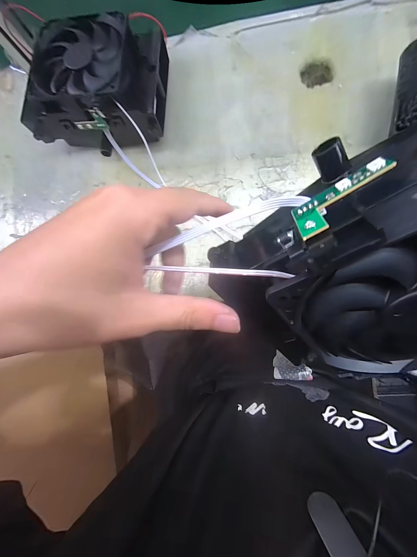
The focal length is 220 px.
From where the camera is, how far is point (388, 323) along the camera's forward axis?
11.9 cm

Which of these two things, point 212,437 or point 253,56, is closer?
point 212,437

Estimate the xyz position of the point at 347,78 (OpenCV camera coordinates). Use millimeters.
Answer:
(198, -283, 310)

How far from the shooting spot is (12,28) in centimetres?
29.7

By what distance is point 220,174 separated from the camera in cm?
33.0

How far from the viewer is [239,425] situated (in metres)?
0.202

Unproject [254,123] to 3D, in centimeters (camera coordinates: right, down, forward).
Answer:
(6.9, -23.1, 32.6)

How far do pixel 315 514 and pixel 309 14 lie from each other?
1.809 feet

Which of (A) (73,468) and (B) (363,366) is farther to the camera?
(A) (73,468)

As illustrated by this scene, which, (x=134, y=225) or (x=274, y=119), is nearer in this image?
(x=134, y=225)

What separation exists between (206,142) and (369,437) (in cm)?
40.0

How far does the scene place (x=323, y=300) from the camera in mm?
120

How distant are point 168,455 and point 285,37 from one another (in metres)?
0.541

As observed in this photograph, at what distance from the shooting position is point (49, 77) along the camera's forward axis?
27.4cm

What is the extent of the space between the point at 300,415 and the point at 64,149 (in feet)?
1.639

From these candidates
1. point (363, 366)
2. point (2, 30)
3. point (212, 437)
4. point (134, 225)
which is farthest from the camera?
point (2, 30)

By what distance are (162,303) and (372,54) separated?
1.497 ft

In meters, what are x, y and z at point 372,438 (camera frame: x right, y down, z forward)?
(0.140, 0.137, 0.186)

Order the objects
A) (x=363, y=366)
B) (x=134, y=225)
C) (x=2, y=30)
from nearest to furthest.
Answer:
(x=134, y=225) < (x=363, y=366) < (x=2, y=30)

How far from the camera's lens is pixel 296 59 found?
321 millimetres

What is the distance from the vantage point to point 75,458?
0.367m

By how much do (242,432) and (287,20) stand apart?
53.5cm

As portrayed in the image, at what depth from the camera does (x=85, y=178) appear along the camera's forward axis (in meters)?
0.361
